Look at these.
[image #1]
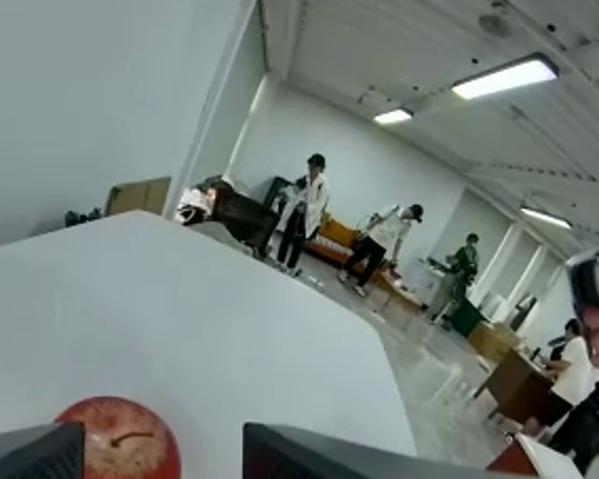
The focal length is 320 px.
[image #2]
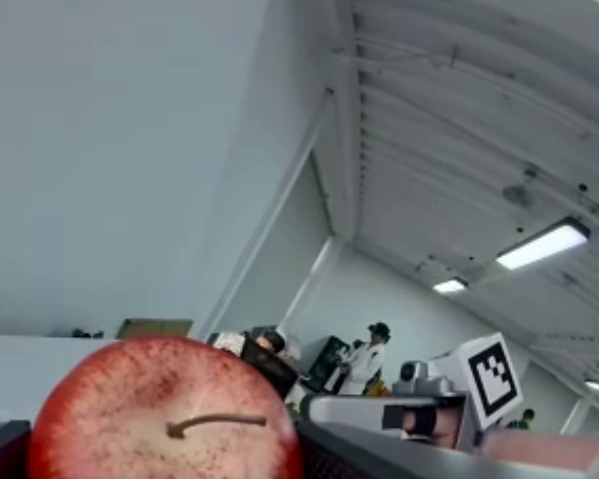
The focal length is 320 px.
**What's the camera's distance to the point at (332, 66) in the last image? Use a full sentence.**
The z-distance from the camera to the point at (332, 66) in the last image is 192.3 cm.

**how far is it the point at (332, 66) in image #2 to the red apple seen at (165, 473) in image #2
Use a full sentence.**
The 3D distance between the point at (332, 66) in image #2 and the red apple seen at (165, 473) in image #2 comes to 217.8 cm.

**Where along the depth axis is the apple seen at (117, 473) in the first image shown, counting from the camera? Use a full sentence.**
Relative to the camera, the apple seen at (117, 473) in the first image shown sits at a depth of 10.3 cm.

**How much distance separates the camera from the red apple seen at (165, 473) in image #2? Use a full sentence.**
From where the picture was taken, the red apple seen at (165, 473) in image #2 is about 4.9 cm away.

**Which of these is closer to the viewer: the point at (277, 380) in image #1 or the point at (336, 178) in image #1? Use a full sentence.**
Comparing the point at (277, 380) in image #1 with the point at (336, 178) in image #1, the nearer to the camera is the point at (277, 380) in image #1.

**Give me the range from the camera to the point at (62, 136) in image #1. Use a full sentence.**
By my estimate, the point at (62, 136) in image #1 is 51.0 cm from the camera.

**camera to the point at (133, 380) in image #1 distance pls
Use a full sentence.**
The z-distance from the camera to the point at (133, 380) in image #1 is 23.6 cm.

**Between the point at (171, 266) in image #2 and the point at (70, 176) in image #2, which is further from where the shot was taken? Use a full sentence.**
Of the pair the point at (70, 176) in image #2 and the point at (171, 266) in image #2, the one farther out is the point at (171, 266) in image #2.

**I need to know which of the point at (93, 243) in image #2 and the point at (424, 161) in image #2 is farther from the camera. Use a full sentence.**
Comparing the point at (93, 243) in image #2 with the point at (424, 161) in image #2, the object at greater depth is the point at (424, 161) in image #2.

